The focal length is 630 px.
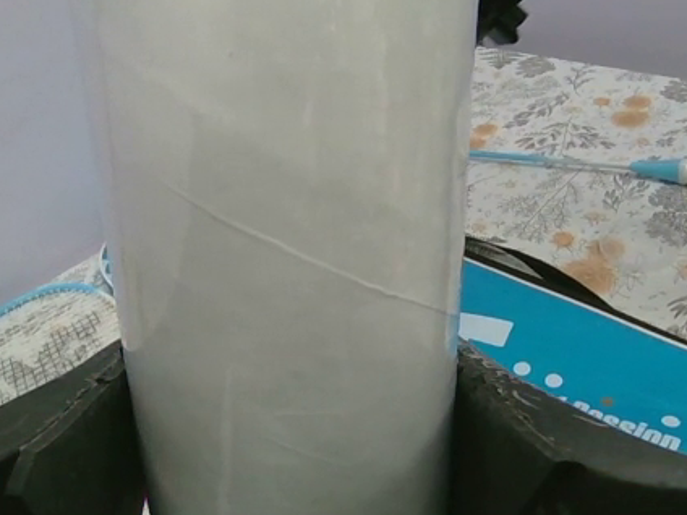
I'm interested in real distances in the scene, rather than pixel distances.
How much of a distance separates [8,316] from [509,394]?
27.60 inches

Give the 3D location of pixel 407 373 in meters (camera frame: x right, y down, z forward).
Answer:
(0.009, 0.017, 0.093)

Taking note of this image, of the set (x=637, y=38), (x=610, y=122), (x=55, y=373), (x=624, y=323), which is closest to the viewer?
(x=624, y=323)

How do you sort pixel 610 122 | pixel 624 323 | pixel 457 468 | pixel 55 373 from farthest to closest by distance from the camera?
1. pixel 610 122
2. pixel 55 373
3. pixel 624 323
4. pixel 457 468

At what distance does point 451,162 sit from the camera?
0.294 ft

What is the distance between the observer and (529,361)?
479 mm

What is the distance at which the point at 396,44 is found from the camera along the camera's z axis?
0.08 m

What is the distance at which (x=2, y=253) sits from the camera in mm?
685

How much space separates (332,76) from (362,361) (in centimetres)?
3.8

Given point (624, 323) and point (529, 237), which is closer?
point (624, 323)

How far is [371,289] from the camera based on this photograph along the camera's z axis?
0.09 metres

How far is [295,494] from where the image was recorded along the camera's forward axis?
0.09 meters

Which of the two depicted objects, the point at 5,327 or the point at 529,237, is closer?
the point at 529,237

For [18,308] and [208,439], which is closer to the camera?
[208,439]

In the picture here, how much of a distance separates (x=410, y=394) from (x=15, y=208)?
0.70m

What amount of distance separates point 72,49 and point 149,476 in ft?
2.17

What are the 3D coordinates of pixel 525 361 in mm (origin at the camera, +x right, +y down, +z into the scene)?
(135, 78, 480)

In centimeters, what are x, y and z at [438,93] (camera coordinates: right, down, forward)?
(1.2, -2.1, 8.3)

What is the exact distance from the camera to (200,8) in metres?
0.07

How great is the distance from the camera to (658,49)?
0.85 meters

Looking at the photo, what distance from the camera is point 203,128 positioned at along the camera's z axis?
7.5 centimetres
